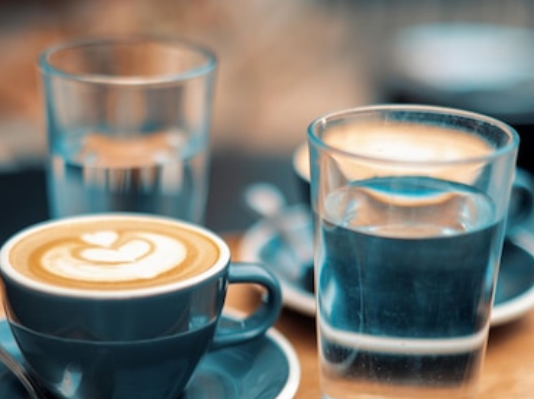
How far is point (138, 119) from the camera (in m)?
0.759
